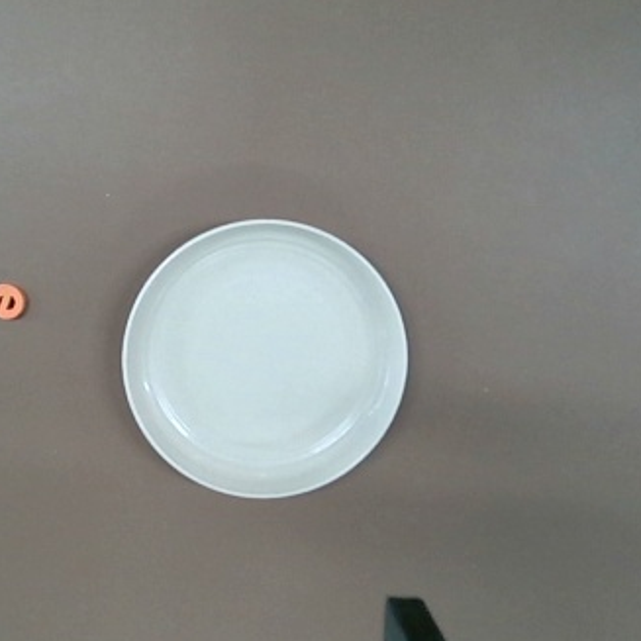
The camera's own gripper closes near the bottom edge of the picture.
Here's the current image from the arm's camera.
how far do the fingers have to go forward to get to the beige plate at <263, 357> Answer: Looking down the gripper's axis, the fingertips are behind the beige plate at <263, 357> by 38.6 cm.
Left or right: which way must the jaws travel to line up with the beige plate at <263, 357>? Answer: Compared with the jaws, the beige plate at <263, 357> is off to the right.
